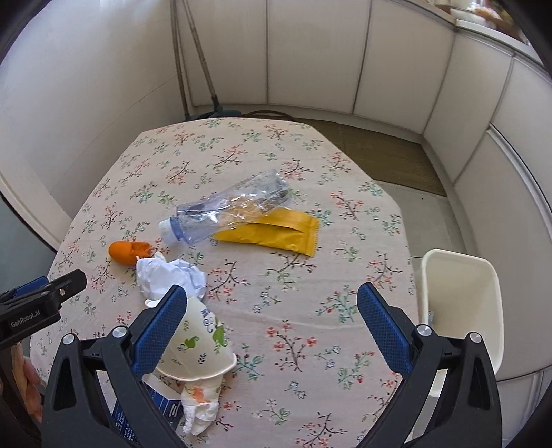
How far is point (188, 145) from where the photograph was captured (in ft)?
1.26

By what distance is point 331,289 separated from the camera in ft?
0.78

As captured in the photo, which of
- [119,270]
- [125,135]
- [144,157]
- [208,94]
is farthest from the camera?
[208,94]

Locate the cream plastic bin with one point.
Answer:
(461, 310)

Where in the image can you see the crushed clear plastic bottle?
[228, 214]

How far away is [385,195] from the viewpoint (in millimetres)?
330

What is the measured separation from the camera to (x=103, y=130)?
439mm

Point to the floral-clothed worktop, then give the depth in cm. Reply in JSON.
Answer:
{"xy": [311, 331], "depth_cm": 21.1}

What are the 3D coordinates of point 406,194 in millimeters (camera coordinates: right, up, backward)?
(512, 129, -688)

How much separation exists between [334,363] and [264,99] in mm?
1016

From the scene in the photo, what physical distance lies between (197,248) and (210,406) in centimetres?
19.7

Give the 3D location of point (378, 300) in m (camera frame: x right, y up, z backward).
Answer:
(0.050, -0.034, -0.087)

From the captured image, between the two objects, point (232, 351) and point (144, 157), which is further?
point (144, 157)

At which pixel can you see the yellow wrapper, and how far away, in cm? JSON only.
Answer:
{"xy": [276, 233], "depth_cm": 26.8}

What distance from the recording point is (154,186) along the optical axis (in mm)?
332

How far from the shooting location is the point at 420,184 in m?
0.72

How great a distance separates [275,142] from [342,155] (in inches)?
5.28

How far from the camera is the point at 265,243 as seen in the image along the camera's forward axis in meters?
0.27

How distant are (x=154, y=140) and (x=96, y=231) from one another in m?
0.26

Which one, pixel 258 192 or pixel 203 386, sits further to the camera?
pixel 258 192

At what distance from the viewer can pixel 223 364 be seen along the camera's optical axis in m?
0.16

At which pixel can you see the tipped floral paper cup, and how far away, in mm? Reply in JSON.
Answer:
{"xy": [204, 348], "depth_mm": 157}
